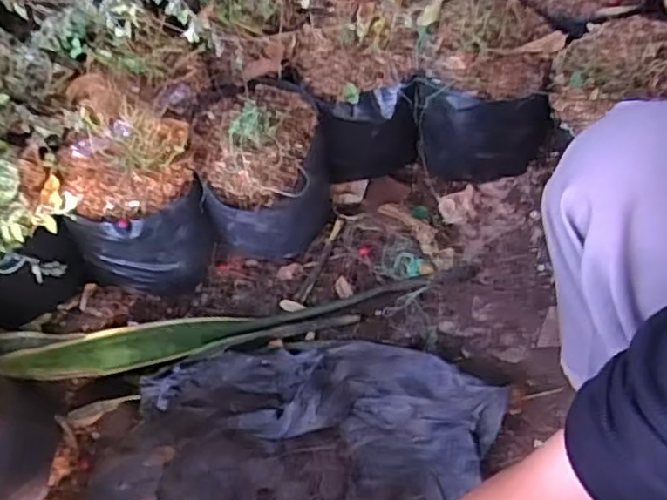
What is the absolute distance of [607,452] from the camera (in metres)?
0.335

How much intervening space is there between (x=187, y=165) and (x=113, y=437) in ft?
0.972

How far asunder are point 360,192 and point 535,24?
0.276 meters

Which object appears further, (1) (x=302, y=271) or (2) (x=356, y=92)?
(1) (x=302, y=271)

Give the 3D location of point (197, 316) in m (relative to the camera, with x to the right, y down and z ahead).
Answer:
(-0.154, 0.075, 0.755)

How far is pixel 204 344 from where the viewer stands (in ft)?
2.424

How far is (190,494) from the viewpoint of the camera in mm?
683

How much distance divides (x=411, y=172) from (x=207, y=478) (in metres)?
0.428

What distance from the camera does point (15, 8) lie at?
700 millimetres

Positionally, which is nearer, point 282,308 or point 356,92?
point 356,92

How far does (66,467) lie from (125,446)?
6.4 cm

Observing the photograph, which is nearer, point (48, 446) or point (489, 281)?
point (48, 446)

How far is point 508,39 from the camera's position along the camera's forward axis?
2.256ft

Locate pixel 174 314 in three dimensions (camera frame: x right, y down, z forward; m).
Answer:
(-0.182, 0.074, 0.765)

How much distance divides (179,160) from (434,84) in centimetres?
27.5

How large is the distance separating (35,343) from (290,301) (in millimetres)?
278

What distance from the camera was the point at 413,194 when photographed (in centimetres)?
82.7

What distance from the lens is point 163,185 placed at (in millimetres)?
678

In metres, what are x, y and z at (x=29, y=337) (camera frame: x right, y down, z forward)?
(-0.326, 0.094, 0.715)

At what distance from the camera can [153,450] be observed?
68.2 cm

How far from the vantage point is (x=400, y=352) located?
0.693m
